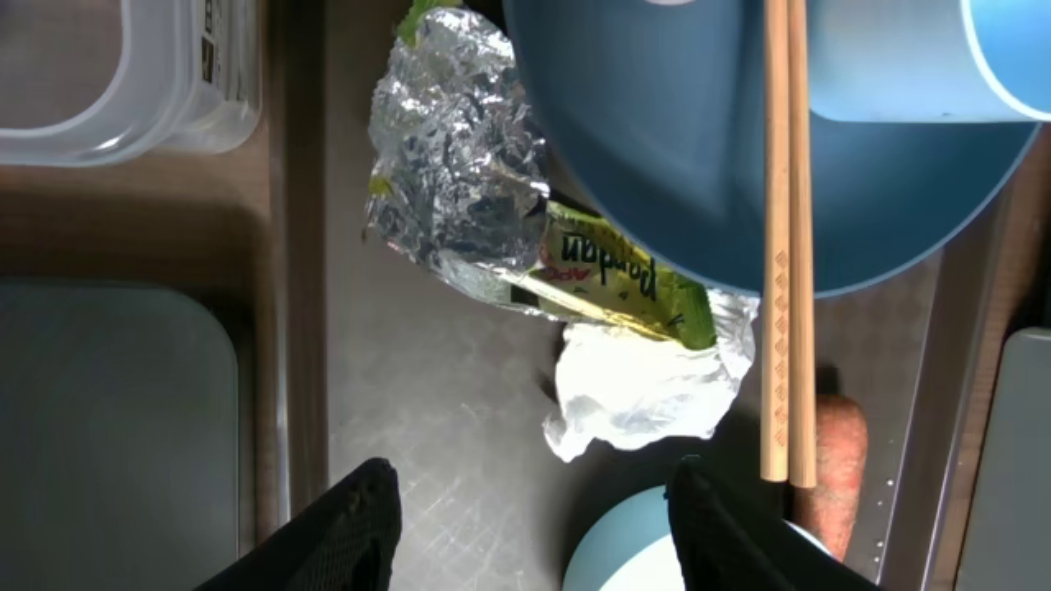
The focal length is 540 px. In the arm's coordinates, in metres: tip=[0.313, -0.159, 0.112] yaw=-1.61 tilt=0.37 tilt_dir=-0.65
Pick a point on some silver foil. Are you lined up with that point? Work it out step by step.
Silver foil: at (457, 187)
Going straight down, the gripper lands at: (462, 336)
Offset right in the image ≈ -0.002 m
Offset up in the image ≈ 0.056 m
Image right, in the arm's axes = (cos(yaw), sin(yaw)) = (cos(-1.61), sin(-1.61)) = (-0.039, -0.999)
Image up, in the arm's axes = (-sin(yaw), cos(yaw)) = (0.999, -0.039)
Move = offset right × image right + offset up × image up = -0.002 × (-0.039, -0.999) + 0.056 × (0.999, -0.039) = (0.056, 0.000) m
Goal = tip + move = (0.313, -0.159) + (0.056, 0.000) = (0.369, -0.159) m
Length of the move = √(0.056² + 0.000²) = 0.056 m
Lined up (within 0.02 m)? 0.056 ≥ 0.02, so no
